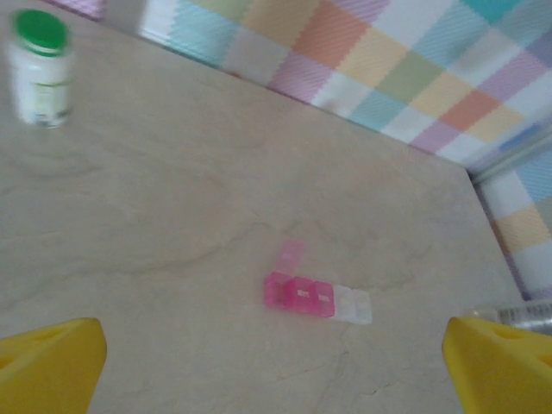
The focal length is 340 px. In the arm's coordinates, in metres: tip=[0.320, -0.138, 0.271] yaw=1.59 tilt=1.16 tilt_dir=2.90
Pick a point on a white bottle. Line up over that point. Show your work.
White bottle: at (40, 56)
Spot straight below the gripper: (114, 413)
Gap right in the picture ~ -0.138 m
Gap up in the picture ~ 0.248 m
Picture right, in the arm's axes = (cos(yaw), sin(yaw)) = (cos(1.59), sin(1.59)) = (-0.019, 1.000)
Picture up, in the arm's axes = (-sin(yaw), cos(yaw)) = (-1.000, -0.019)
Move = gap right * picture right + gap up * picture up = -0.138 * (-0.019, 1.000) + 0.248 * (-1.000, -0.019) = (-0.245, -0.143) m
Goal = tip + move = (0.320, -0.138) + (-0.245, -0.143) = (0.075, -0.281) m
Distance to move = sqrt((-0.245)**2 + (-0.143)**2) = 0.284 m
Lined up already (within 0.02 m)? 0.284 >= 0.02, so no
